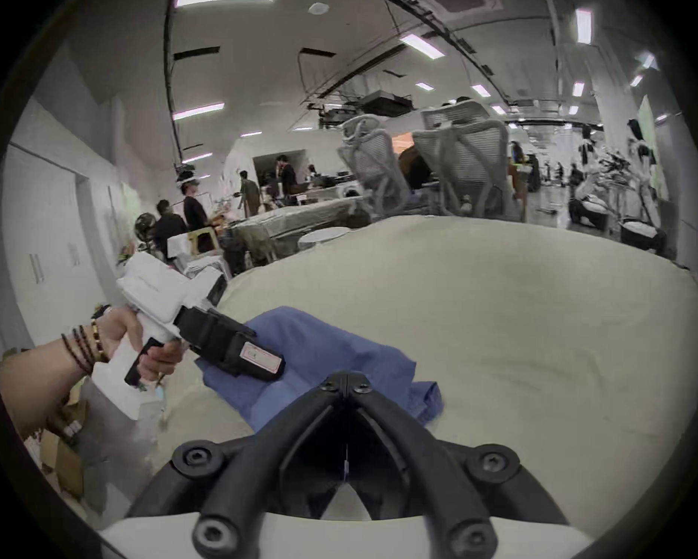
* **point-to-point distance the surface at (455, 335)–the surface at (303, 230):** 1.5 m
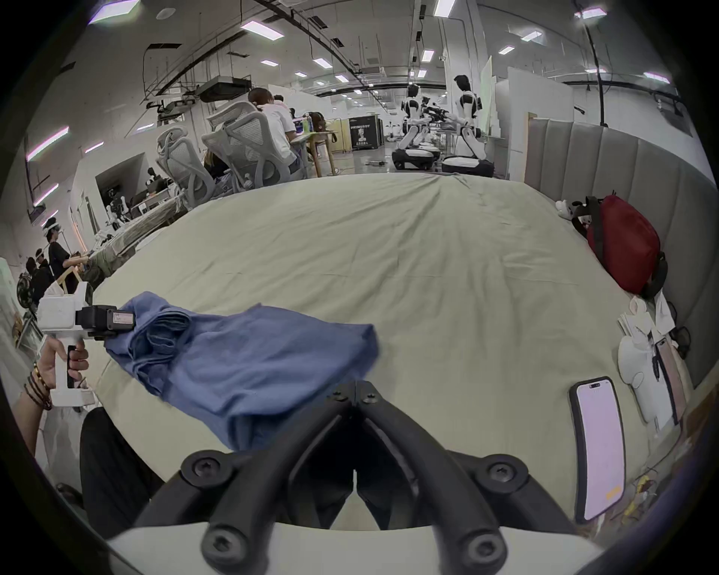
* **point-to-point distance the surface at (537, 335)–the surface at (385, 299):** 0.2 m
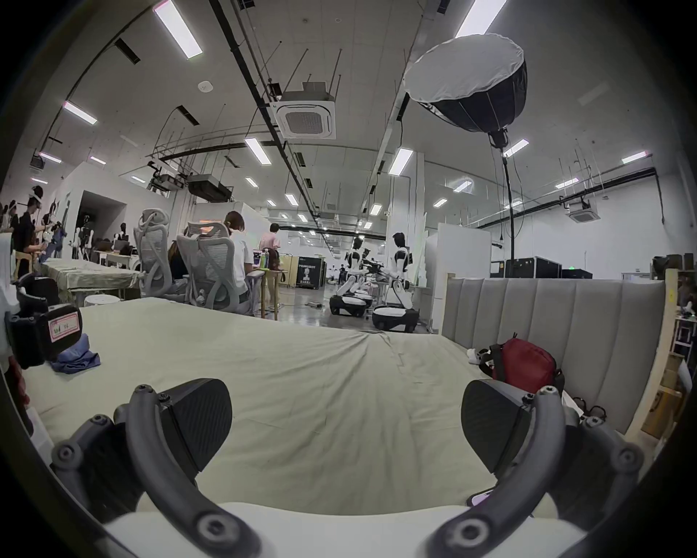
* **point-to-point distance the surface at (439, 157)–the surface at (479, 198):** 2.5 m
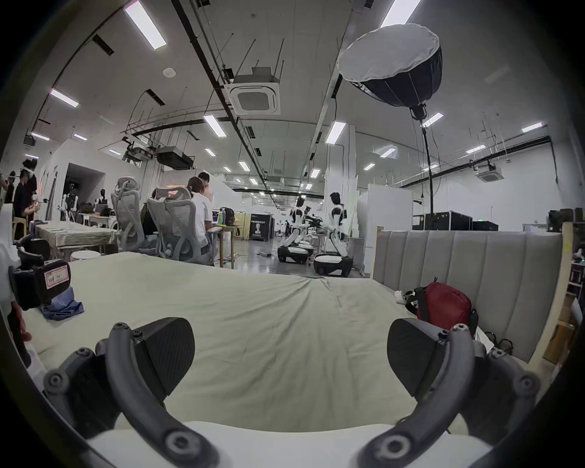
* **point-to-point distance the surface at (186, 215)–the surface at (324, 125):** 6.5 m
